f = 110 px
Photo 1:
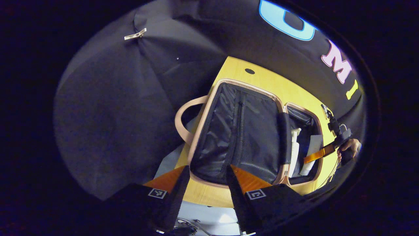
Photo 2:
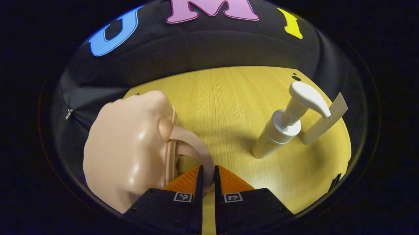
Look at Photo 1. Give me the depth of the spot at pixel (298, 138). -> 27.6 cm.
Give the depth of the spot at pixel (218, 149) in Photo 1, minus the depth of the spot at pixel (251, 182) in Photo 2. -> 5.6 cm.
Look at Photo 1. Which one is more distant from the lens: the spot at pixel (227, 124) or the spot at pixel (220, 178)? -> The spot at pixel (227, 124).
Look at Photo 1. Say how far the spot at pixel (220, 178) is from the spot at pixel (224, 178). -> 0.6 cm.
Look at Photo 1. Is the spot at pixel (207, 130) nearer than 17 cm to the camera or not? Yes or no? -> No.
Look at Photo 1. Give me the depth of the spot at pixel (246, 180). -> 9.4 cm.
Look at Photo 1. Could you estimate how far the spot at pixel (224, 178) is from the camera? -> 18.0 cm.
